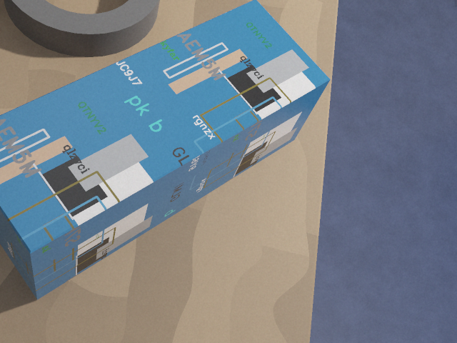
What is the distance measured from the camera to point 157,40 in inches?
17.69

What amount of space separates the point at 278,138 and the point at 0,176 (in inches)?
7.13

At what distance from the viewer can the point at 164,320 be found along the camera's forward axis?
35.1 cm

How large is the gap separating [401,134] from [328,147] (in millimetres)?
232

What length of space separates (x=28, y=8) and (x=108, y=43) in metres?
0.056

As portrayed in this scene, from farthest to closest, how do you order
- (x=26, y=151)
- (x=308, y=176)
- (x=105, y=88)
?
(x=308, y=176)
(x=105, y=88)
(x=26, y=151)

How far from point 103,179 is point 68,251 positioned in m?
0.042

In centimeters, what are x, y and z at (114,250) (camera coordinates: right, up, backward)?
(-6.7, -4.7, -36.1)

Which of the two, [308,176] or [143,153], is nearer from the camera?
[143,153]

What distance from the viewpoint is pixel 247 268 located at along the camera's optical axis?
1.241 ft

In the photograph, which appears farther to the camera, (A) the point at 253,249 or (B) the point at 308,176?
(B) the point at 308,176

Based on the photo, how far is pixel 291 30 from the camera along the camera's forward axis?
0.484 metres

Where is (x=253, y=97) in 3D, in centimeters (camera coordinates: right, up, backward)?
(1.5, 4.2, -35.1)

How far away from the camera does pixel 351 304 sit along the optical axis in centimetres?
141.2

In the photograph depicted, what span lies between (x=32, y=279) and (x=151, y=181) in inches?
3.12

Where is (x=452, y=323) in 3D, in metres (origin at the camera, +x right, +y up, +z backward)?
(0.529, -0.358, -1.446)

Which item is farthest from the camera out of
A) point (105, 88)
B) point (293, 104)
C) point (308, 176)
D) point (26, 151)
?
point (308, 176)

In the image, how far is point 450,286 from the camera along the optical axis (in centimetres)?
149.2

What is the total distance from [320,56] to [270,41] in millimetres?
113

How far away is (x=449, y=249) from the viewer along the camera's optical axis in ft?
5.063

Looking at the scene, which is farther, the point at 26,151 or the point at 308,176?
the point at 308,176

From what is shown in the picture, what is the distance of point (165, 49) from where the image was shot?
354mm

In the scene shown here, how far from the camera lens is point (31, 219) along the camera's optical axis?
28.7 centimetres
